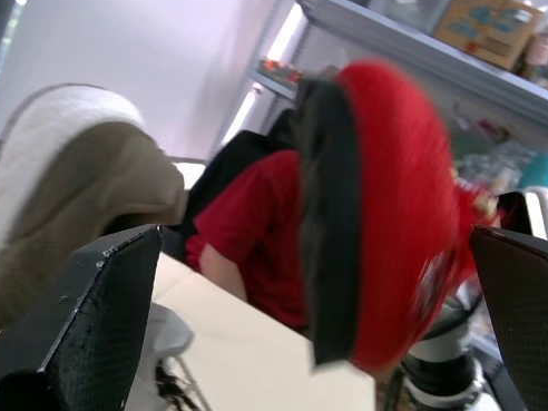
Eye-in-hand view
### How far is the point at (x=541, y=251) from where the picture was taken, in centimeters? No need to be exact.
The camera is 8cm from the point at (x=541, y=251).

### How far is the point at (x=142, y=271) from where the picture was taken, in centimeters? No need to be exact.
The camera is 9cm from the point at (x=142, y=271).

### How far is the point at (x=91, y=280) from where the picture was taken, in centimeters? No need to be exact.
The camera is 7cm from the point at (x=91, y=280).

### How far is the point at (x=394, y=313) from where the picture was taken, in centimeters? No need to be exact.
The camera is 10cm from the point at (x=394, y=313).

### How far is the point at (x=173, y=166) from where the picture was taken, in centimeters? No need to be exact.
The camera is 26cm from the point at (x=173, y=166).

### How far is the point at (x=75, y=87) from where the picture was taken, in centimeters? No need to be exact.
The camera is 27cm from the point at (x=75, y=87).

